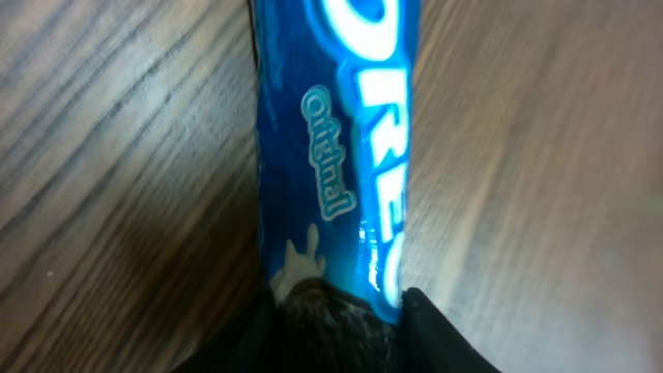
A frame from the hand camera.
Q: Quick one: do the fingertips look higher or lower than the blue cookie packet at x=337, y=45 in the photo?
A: Lower.
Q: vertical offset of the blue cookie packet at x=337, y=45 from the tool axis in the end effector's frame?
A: Up: 6.8 cm.
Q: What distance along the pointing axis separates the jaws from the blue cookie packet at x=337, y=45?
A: 1.2 cm.
